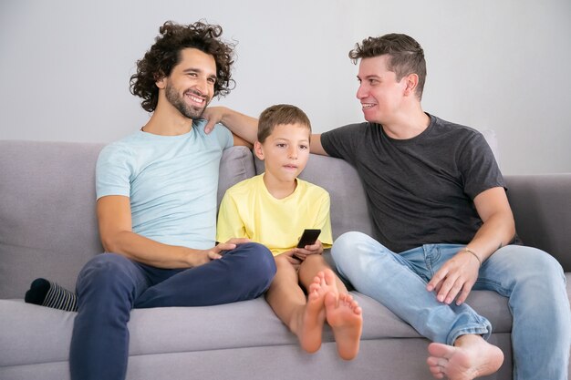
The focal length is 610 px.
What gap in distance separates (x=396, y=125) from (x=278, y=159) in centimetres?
43

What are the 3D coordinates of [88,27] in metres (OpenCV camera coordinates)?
(-0.84, -0.70, 2.61)

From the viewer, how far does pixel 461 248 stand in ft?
6.17

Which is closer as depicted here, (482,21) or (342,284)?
(342,284)

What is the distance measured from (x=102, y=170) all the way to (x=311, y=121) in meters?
1.17

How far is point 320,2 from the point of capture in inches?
112

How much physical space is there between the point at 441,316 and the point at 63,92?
187 cm

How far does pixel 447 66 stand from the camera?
9.79 feet

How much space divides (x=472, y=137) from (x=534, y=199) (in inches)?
14.2

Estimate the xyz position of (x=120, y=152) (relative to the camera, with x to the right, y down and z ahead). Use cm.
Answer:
(-53, -12, 195)

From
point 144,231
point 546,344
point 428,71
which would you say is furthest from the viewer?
point 428,71

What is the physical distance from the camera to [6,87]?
257 centimetres

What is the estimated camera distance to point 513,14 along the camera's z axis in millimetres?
3066

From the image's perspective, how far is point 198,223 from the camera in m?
1.96

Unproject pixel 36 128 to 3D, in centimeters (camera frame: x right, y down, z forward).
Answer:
(-106, -27, 260)

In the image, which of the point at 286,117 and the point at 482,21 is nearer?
the point at 286,117

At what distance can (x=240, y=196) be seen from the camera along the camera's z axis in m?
2.02

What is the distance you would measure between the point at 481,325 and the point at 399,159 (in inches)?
28.1

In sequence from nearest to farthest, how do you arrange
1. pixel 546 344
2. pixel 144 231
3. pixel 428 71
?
pixel 546 344 → pixel 144 231 → pixel 428 71

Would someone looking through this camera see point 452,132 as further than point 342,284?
Yes

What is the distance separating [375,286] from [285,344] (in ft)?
1.02

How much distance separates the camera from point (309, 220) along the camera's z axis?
6.59ft

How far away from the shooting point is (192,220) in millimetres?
1955
